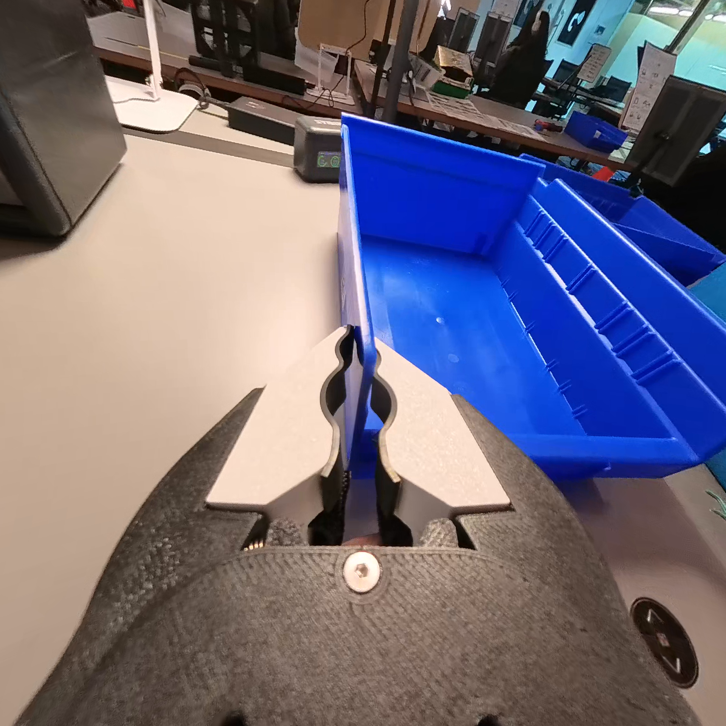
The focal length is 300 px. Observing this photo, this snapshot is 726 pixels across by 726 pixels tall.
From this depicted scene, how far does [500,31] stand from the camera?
8.793 feet

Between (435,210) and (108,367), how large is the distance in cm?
32.6

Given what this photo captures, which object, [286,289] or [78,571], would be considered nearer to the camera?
[78,571]

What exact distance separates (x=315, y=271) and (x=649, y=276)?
10.01 inches

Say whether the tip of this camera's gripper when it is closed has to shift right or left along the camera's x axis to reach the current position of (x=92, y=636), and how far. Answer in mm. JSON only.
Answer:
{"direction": "left", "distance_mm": 39}

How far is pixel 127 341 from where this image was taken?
7.79 inches

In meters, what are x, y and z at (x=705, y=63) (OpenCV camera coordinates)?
(5.027, -4.399, 4.472)

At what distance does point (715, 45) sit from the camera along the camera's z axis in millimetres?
4385

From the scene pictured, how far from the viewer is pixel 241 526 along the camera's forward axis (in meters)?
0.06

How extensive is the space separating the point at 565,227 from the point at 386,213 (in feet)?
0.56

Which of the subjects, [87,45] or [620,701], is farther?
[87,45]

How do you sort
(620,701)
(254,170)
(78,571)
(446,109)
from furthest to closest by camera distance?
(446,109) > (254,170) > (78,571) > (620,701)

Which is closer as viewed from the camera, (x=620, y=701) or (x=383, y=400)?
(x=620, y=701)

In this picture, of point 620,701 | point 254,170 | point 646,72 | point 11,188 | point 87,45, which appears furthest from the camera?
point 646,72

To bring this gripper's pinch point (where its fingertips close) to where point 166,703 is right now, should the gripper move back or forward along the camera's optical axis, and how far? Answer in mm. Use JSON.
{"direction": "back", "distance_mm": 115}

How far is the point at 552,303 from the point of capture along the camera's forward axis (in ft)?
0.90

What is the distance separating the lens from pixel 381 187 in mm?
312

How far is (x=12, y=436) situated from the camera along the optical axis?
5.94 inches

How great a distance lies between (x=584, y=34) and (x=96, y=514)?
7835mm

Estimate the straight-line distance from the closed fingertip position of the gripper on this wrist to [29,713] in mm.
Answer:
135

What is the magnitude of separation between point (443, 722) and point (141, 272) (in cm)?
29.5

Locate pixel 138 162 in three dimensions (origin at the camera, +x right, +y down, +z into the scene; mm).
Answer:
(-247, -221, 336)

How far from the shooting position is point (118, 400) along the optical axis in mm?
174

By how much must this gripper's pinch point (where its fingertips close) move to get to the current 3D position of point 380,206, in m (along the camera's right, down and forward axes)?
(0.021, -0.153, 0.172)

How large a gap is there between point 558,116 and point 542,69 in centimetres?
154.4

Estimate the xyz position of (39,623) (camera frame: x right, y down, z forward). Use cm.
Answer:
(-12.3, 9.9, 11.6)

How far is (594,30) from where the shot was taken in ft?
15.58
